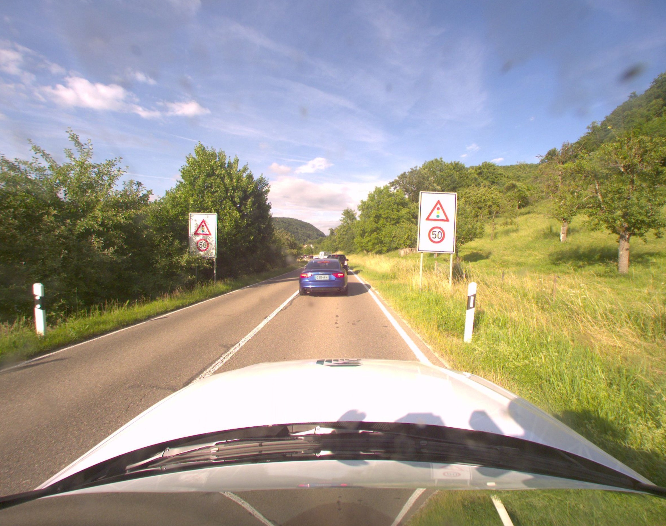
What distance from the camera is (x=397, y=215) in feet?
147

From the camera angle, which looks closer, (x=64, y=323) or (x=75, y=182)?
(x=64, y=323)

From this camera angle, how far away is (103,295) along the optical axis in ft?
29.7

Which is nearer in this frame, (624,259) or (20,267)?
(20,267)

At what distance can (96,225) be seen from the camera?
341 inches

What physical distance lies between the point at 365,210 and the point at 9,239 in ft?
138

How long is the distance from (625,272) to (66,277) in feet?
61.3

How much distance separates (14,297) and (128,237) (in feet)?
15.2

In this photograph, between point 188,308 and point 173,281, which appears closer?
point 188,308

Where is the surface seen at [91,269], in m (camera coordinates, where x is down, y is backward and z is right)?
(0.19, -7.99, -6.96)

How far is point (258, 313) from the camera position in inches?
287

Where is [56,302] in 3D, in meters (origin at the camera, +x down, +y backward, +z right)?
(1.04, -7.49, -7.41)

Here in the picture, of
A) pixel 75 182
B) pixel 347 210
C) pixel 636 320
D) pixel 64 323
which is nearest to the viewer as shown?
pixel 636 320

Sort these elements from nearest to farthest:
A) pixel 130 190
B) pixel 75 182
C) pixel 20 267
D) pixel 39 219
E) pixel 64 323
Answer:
pixel 64 323, pixel 20 267, pixel 39 219, pixel 75 182, pixel 130 190

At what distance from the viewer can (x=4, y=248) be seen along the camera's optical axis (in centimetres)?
707

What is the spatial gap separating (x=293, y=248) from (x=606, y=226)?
41.2 metres

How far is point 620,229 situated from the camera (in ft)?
35.1

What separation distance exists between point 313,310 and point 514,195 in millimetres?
44937

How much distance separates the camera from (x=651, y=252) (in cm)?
1231

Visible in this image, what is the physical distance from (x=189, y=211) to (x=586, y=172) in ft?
60.5

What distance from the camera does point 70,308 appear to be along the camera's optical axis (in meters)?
7.20

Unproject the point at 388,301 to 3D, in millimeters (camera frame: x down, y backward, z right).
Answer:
(1207, -8869, 1770)

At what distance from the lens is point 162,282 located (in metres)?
10.3
